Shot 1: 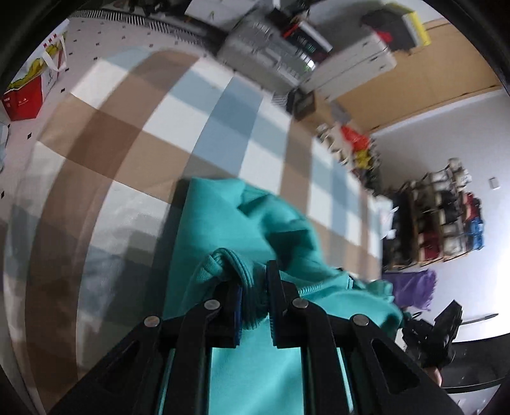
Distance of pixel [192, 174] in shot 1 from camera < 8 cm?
nope
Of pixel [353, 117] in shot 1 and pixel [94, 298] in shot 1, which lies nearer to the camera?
pixel [94, 298] in shot 1
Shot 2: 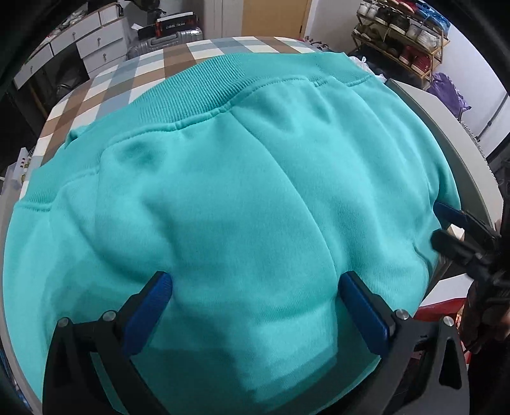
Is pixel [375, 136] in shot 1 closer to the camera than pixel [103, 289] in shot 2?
nope
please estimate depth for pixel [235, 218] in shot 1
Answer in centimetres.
15.5 cm
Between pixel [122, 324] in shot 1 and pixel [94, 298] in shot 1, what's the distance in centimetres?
3.1 cm
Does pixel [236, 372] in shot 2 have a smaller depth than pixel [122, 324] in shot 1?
yep
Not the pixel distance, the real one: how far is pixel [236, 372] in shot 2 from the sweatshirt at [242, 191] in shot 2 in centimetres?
10.5 cm
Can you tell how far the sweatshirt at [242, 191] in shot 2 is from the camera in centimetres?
11.1 cm
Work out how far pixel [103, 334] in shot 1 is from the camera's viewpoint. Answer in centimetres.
10.1 cm
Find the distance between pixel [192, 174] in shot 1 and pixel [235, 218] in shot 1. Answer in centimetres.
5.9 cm
